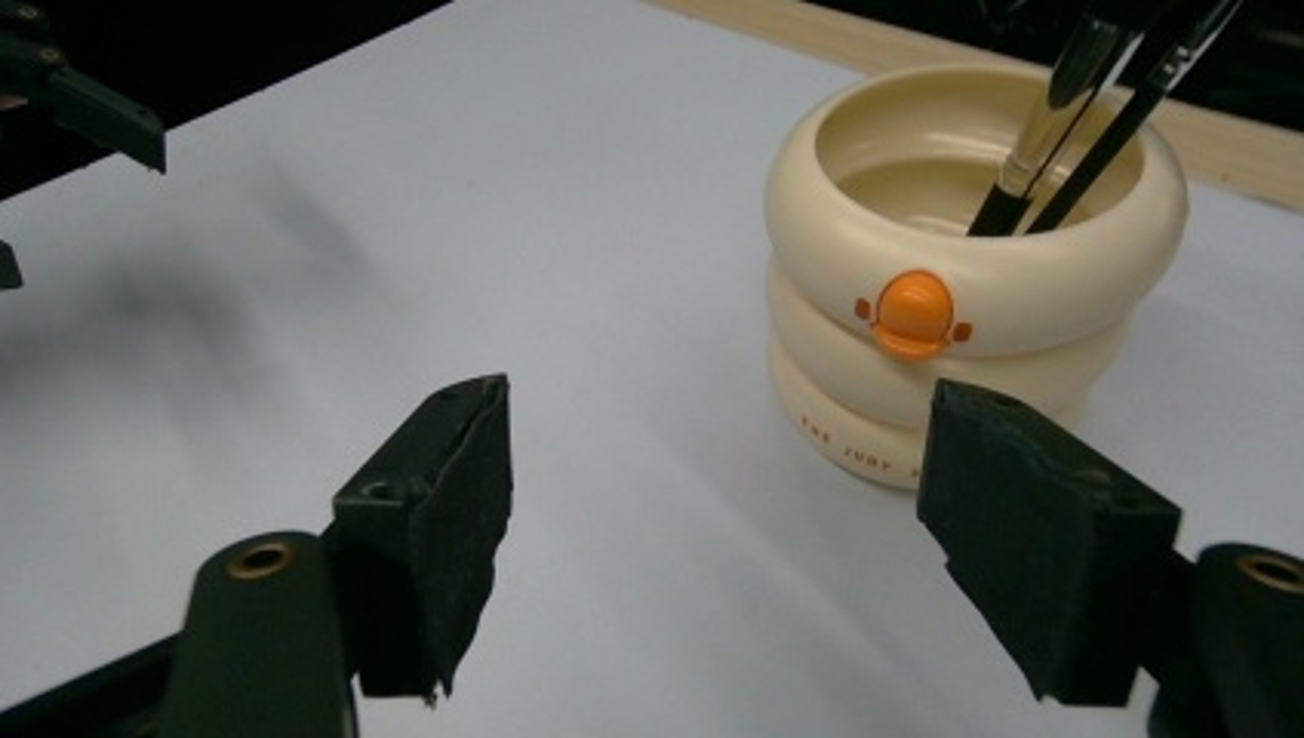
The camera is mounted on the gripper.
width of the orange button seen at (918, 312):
1.6 cm
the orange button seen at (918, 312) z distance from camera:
15.1 cm
